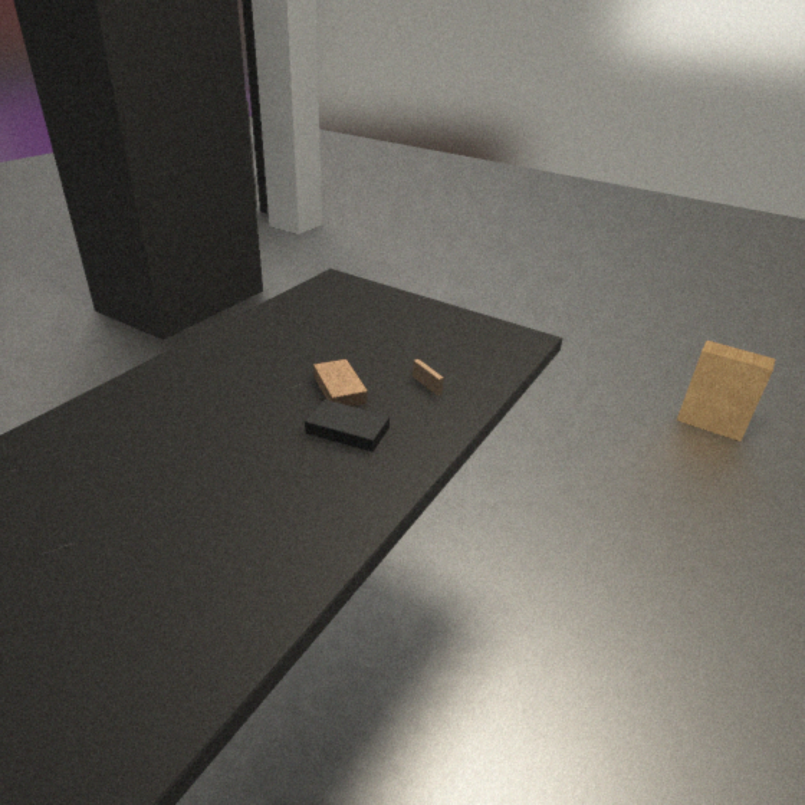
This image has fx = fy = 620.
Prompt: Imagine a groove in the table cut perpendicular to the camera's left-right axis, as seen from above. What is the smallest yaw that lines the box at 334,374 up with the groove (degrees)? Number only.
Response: 25

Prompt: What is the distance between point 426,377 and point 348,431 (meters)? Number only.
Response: 0.19

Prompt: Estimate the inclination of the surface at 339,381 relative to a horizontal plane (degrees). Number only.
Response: 0

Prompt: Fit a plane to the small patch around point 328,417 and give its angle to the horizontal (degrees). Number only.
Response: 0

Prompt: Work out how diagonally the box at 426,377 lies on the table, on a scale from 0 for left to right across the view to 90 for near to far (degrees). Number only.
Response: 55

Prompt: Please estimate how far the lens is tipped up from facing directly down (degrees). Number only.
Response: 55

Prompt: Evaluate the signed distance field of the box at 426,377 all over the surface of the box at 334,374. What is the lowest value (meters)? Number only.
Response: 0.09

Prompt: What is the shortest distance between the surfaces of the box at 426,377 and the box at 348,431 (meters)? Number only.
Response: 0.11

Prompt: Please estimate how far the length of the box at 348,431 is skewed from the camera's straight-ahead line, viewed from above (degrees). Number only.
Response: 71

